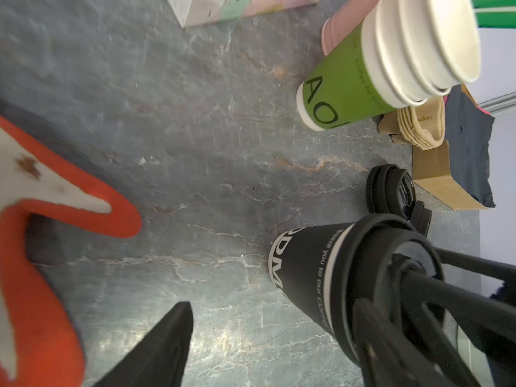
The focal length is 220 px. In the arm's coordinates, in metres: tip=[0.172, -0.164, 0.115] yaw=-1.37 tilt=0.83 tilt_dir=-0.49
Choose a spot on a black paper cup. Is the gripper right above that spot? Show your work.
Black paper cup: pixel (317, 257)
Spot straight below the gripper: (195, 271)
Error right in the picture: about 0.052 m
Error up in the picture: about 0.016 m
Picture right, in the arm's axes = (cos(yaw), sin(yaw)) = (cos(-1.37), sin(-1.37)) = (0.199, -0.980)
Picture up, in the arm's axes = (-sin(yaw), cos(yaw)) = (0.980, 0.199)
Move = error right * picture right + error up * picture up = 0.052 * (0.199, -0.980) + 0.016 * (0.980, 0.199) = (0.026, -0.048) m
Goal = tip + move = (0.172, -0.164) + (0.026, -0.048) = (0.198, -0.212) m
Length of the move = sqrt(0.026^2 + (-0.048)^2) = 0.055 m
Lined up (within 0.02 m)? 0.055 >= 0.02, so no
